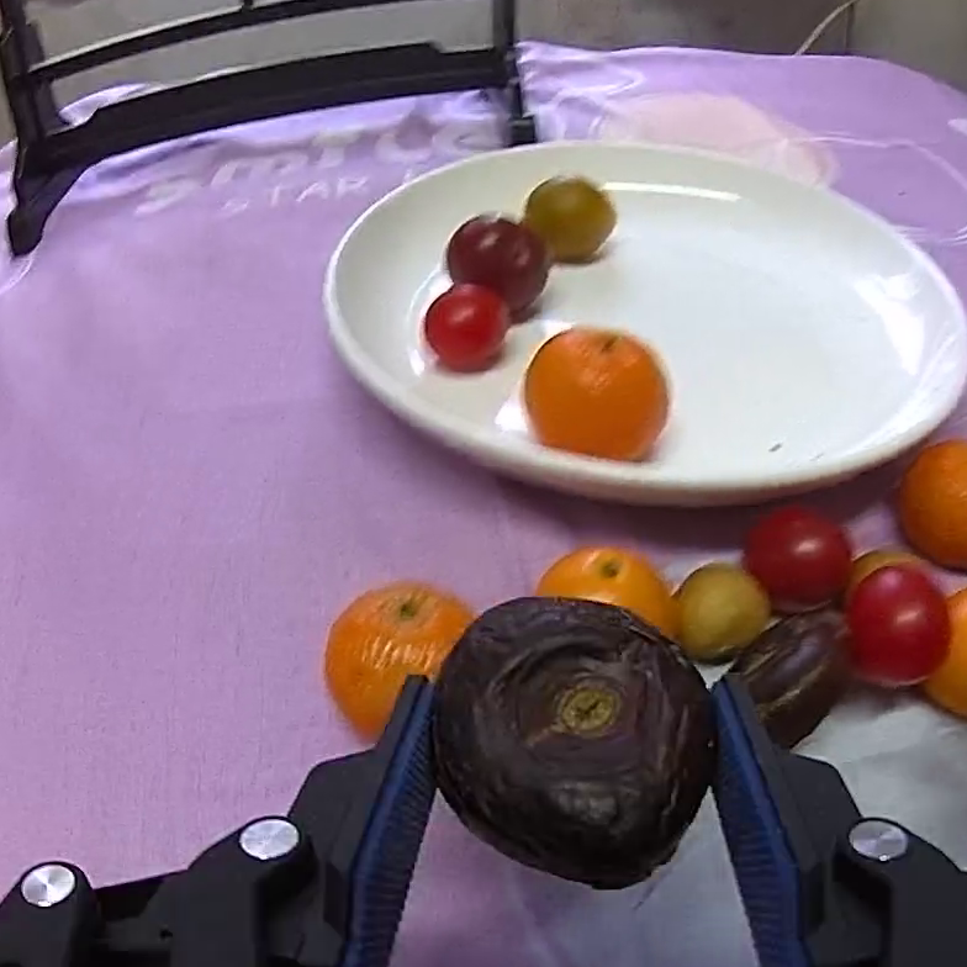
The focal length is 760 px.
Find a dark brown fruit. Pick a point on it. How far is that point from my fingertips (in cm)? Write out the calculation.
Where the fingertips would meet: at (569, 708), depth ≈ 13.1 cm
Dark brown fruit: at (571, 719), depth ≈ 10.6 cm
Ahead = object depth - fingertip depth = 10.6 - 13.1 = -2.5 cm
Right of the fingertips ≈ 0.0 cm
Down from the fingertips ≈ -0.5 cm
Total distance = sqrt(ahead^2 + right^2 + down^2) = sqrt((-2.5)^2 + 0.0^2 + (-0.5)^2) = 2.5 cm
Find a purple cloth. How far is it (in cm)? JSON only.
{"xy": [30, 580], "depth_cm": 21.0}
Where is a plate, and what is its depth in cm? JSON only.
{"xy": [812, 341], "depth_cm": 30.1}
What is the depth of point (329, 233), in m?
0.356
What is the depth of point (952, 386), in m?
0.237
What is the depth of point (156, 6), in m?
0.789
